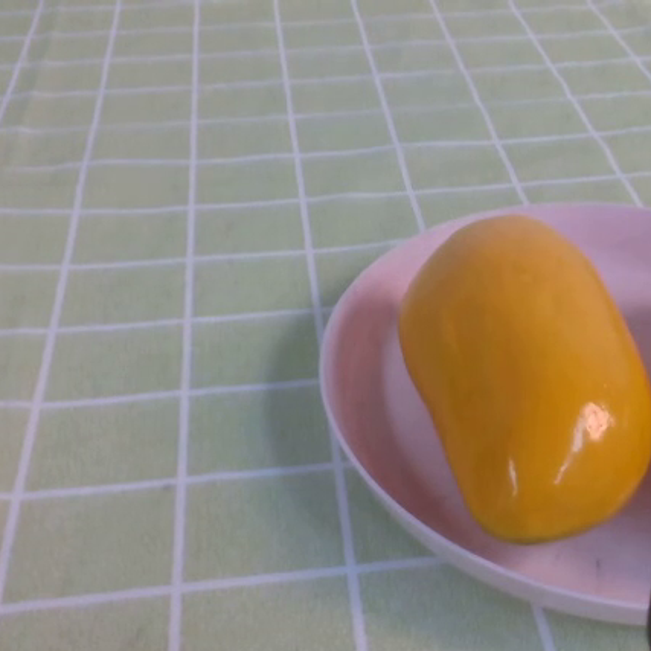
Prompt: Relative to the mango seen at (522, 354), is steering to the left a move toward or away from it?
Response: away from

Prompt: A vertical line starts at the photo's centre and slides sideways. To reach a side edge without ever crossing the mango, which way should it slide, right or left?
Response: left

